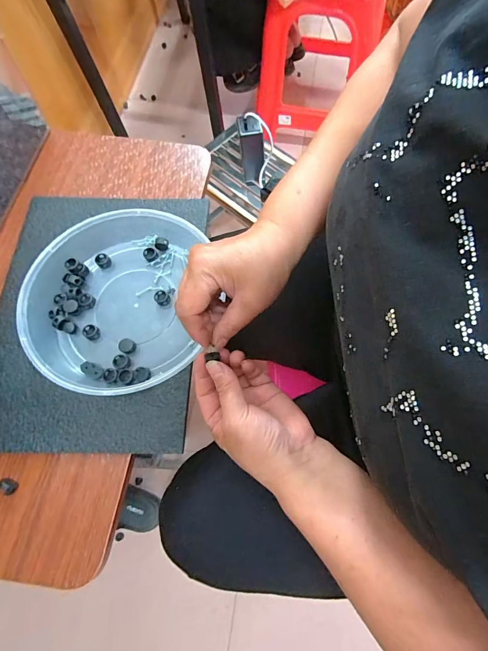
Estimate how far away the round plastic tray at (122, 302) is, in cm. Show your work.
Endpoints: (19, 342), (197, 344)
Real size ≈ 21.0 cm
Apparent size = √((197 - 19)² + (344 - 342)²) = 178 px
Focal length ≈ 340 px
Distance = focal length × real size / apparent size = 340 × 21.0 / 178 = 40.1 cm
